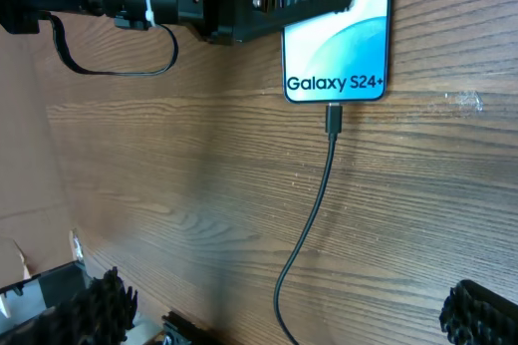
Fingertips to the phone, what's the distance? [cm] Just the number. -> 19
